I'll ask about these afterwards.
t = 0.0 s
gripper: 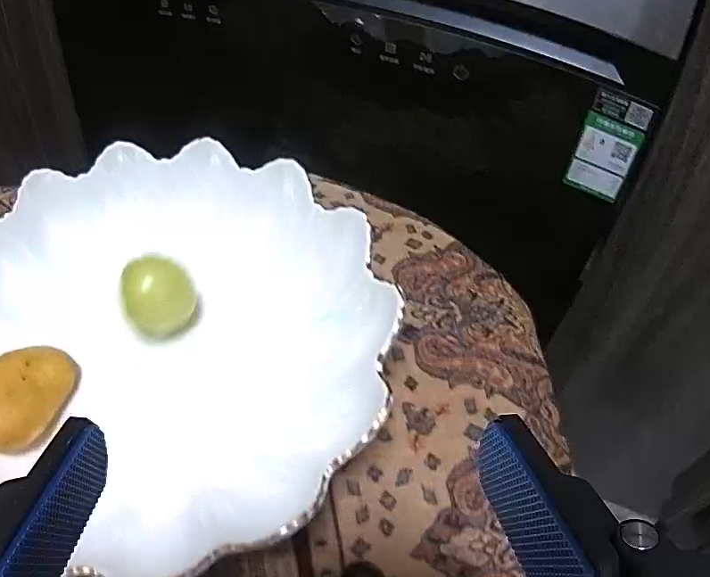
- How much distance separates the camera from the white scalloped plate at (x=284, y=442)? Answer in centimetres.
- About 28.3 centimeters from the camera.
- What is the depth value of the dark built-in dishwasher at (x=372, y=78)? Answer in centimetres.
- That's 40.8 centimeters.
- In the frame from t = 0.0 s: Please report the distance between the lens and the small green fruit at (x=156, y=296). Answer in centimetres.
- Roughly 29.2 centimeters.
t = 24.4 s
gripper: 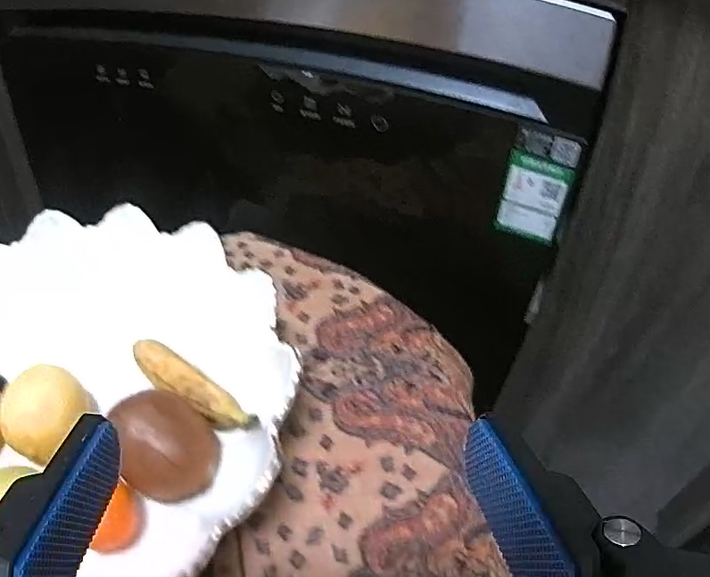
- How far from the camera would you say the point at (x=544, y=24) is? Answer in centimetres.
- About 28.9 centimeters from the camera.
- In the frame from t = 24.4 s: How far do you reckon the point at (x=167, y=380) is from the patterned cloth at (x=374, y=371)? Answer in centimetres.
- Around 13.3 centimeters.
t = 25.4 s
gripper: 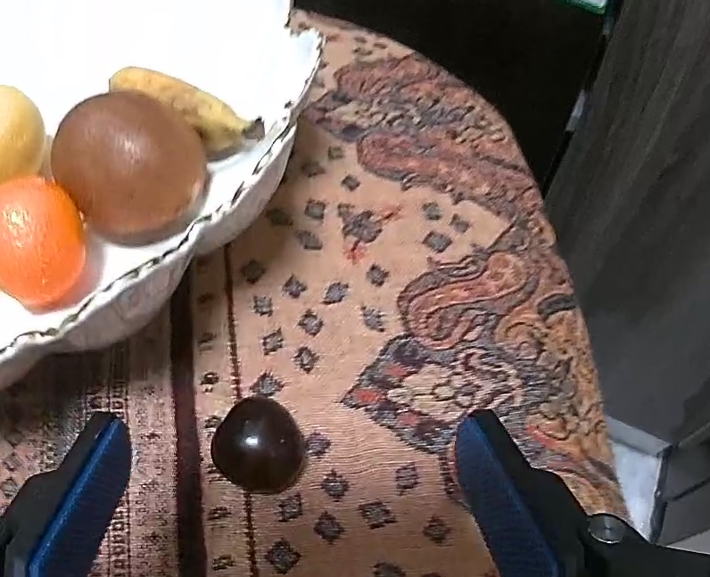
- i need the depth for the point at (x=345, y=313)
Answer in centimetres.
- Around 20.7 centimeters.
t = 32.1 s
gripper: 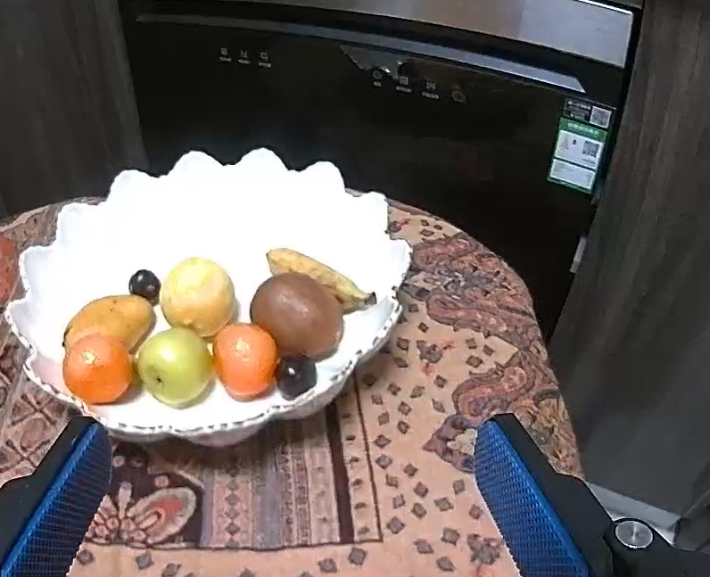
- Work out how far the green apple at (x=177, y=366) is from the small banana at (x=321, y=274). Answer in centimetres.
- The distance is about 12.4 centimeters.
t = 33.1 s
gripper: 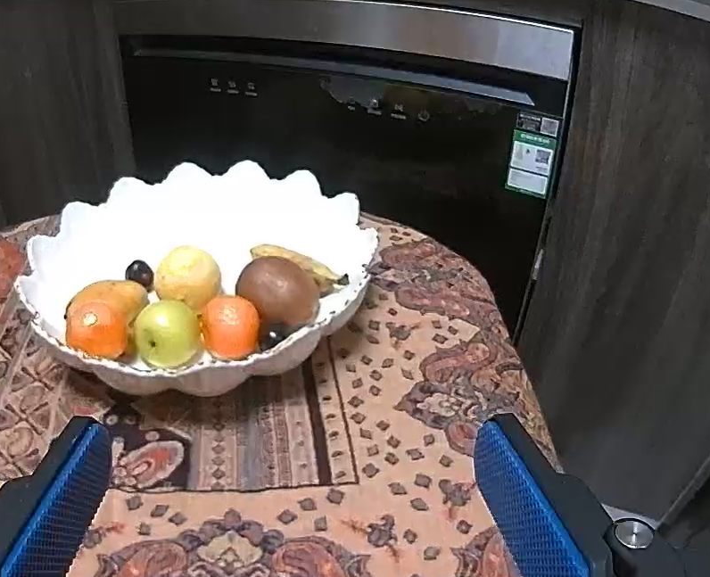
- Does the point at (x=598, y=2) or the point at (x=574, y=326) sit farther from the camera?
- The point at (x=574, y=326) is more distant.
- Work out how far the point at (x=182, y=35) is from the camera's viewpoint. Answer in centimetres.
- 61.6 centimeters, roughly.
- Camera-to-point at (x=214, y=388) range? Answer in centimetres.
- It's roughly 32.5 centimeters from the lens.
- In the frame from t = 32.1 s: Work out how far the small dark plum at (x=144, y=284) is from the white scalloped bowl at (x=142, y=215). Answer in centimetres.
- Roughly 7.8 centimeters in a straight line.
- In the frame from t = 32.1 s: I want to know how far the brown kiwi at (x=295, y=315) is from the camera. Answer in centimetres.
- 35.3 centimeters, roughly.
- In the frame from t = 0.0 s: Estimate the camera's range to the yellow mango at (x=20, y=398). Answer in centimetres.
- Estimated at 25.1 centimeters.
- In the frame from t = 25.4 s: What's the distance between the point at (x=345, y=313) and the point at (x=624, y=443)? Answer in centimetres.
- Somewhere around 63.1 centimeters.
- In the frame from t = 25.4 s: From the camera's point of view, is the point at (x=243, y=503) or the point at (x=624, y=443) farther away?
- It would be the point at (x=624, y=443).
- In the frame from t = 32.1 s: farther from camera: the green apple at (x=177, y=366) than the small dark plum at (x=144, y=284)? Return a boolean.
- False
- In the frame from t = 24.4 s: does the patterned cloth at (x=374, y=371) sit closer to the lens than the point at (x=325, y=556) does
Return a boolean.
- False
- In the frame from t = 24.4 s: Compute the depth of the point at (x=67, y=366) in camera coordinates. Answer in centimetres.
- Around 33.0 centimeters.
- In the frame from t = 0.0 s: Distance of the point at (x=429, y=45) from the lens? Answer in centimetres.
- Approximately 36.7 centimeters.
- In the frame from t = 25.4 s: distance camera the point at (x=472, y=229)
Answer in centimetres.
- Its depth is about 23.5 centimeters.
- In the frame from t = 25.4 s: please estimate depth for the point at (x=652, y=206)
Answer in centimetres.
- Roughly 39.1 centimeters.
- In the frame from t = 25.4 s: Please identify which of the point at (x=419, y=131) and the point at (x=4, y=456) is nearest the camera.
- The point at (x=4, y=456), by the look of it.
